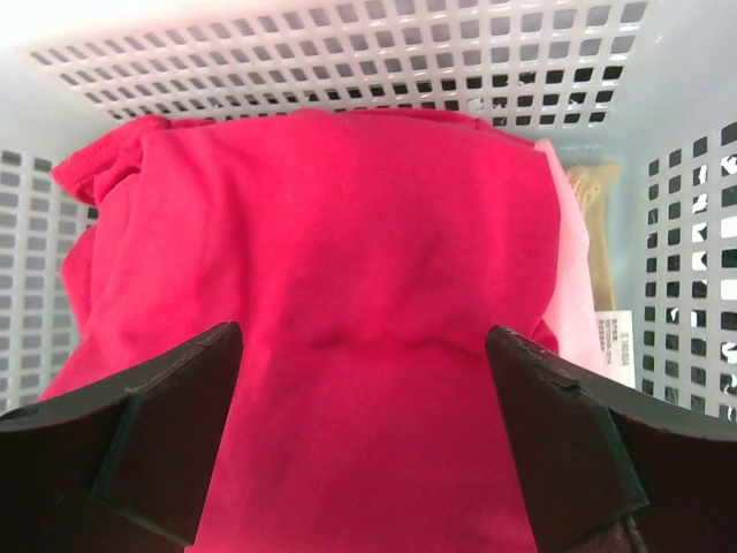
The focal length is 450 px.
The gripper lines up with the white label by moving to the right.
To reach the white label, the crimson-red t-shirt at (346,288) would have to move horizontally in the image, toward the right.
